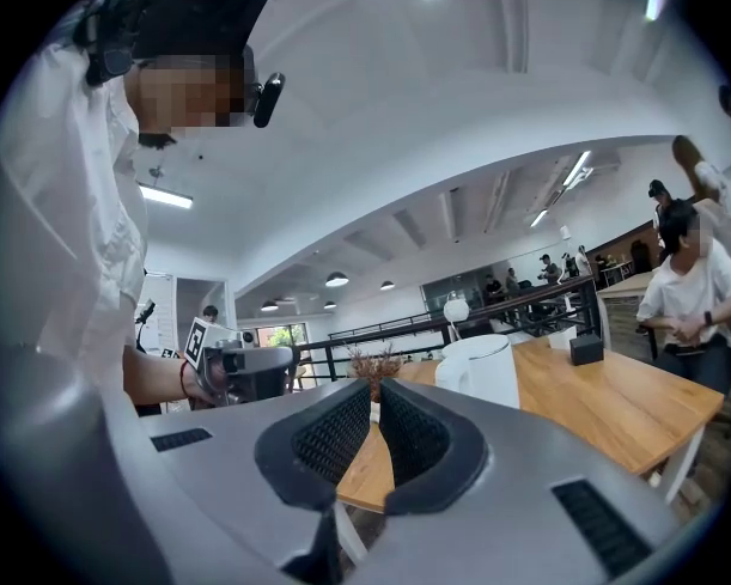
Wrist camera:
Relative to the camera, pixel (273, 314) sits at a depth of 6.06 metres.
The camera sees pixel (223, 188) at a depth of 2.47 metres.
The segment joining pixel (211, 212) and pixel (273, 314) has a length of 4.01 metres.
